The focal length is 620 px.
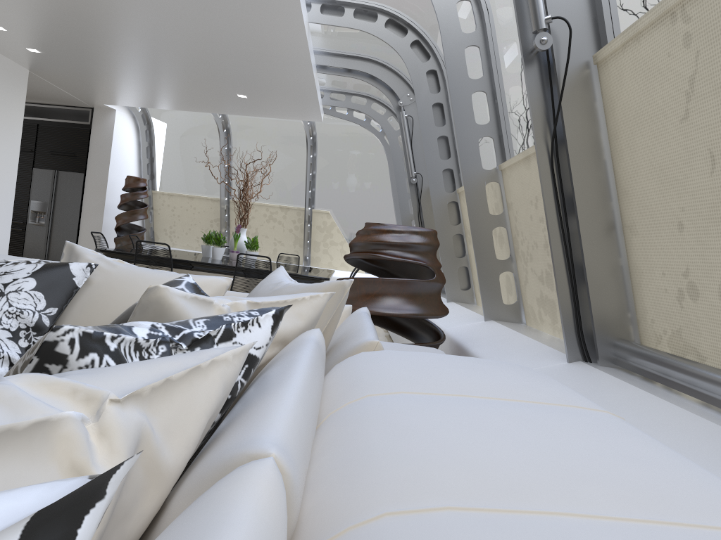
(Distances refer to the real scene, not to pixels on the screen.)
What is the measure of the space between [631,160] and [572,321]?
2.23 feet

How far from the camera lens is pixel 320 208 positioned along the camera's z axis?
10778mm

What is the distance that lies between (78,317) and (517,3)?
2.01 meters

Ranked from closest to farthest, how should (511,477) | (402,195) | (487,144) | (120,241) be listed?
1. (511,477)
2. (487,144)
3. (402,195)
4. (120,241)

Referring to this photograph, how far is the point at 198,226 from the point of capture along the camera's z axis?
11.4 m

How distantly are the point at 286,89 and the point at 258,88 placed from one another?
1.32ft

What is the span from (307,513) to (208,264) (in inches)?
240

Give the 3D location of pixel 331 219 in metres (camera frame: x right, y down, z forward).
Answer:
(-0.50, -0.86, 10.71)

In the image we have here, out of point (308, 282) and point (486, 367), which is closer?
point (486, 367)

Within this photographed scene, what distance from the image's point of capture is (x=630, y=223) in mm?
2336

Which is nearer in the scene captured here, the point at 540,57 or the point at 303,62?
the point at 540,57

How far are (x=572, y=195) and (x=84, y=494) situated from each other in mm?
2385

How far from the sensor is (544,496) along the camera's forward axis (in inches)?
23.1

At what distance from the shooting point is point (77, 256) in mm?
2138

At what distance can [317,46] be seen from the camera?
22.4 feet

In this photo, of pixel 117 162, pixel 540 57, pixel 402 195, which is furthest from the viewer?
pixel 117 162

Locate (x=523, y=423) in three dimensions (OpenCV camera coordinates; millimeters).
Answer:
(216, 204, 829)

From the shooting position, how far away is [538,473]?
64 cm

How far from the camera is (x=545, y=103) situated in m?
2.51

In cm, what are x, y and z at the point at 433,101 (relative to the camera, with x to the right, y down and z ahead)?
(65, -150, 556)

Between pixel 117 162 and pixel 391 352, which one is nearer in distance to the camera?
pixel 391 352

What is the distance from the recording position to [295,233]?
431 inches

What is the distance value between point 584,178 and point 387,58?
480 cm
